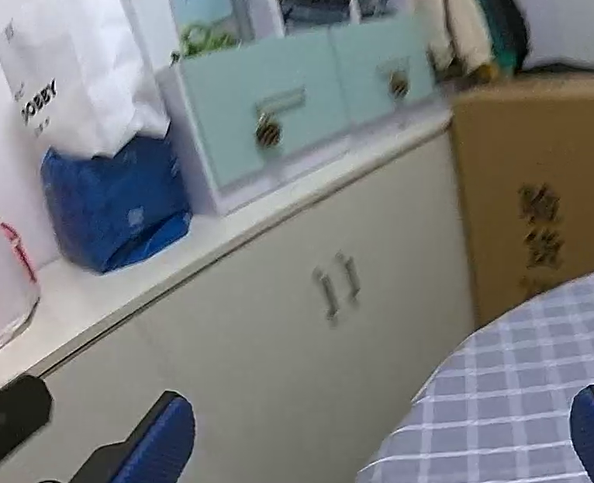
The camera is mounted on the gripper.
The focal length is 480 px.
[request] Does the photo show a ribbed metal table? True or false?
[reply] False.
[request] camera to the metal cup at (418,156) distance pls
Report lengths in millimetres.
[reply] I can't answer that: there isn't a metal cup in the photo.
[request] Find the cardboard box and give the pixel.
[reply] (550,182)
